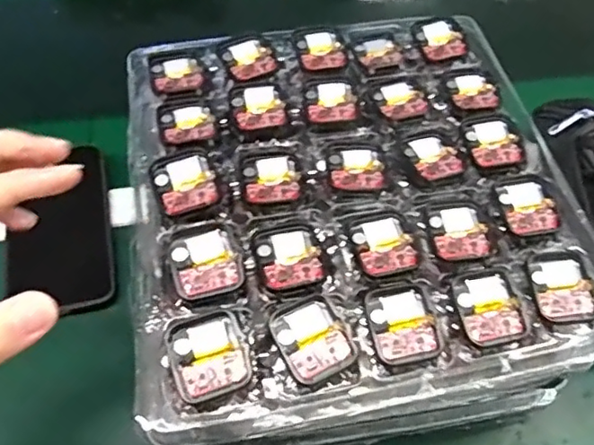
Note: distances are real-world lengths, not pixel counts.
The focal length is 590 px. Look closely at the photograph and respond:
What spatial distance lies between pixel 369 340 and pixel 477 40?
0.269 metres

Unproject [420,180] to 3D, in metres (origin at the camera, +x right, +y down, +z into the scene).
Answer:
(0.078, -0.026, 0.358)

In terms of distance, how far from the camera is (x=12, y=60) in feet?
2.826

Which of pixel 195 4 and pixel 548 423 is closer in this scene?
pixel 548 423

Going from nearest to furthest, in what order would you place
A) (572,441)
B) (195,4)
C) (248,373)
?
(248,373)
(572,441)
(195,4)

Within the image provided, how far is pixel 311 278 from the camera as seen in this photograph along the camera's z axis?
31.9 centimetres

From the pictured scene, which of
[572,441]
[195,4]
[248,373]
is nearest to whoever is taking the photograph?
[248,373]

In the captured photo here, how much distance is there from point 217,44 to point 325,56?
3.14 inches

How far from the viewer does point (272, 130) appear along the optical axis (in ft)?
1.277

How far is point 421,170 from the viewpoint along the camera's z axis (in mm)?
362

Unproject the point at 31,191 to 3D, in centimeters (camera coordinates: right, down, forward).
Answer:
(-11.2, -1.3, 26.4)

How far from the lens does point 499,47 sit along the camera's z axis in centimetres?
128.2

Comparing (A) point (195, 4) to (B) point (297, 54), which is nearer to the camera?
(B) point (297, 54)

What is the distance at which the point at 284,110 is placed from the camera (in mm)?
394

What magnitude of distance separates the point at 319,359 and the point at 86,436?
212 mm

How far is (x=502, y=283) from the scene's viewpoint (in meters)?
0.320

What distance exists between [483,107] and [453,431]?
0.233 meters

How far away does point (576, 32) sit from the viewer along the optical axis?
122.8 centimetres

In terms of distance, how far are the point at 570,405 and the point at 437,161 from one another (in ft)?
0.726

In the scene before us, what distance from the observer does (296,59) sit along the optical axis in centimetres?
43.9

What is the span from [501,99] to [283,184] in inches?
6.77

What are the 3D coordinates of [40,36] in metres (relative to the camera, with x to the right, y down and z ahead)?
(-0.345, -0.254, 0.845)
